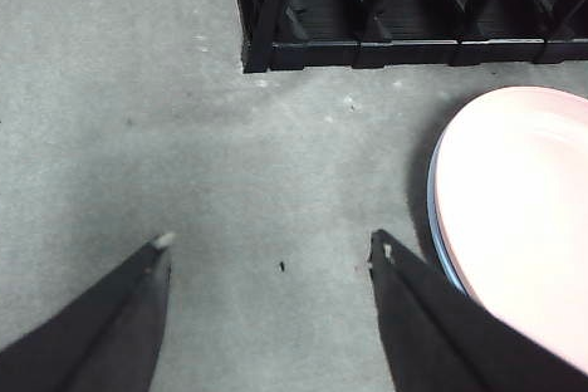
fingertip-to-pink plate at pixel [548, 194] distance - 30.7 centimetres
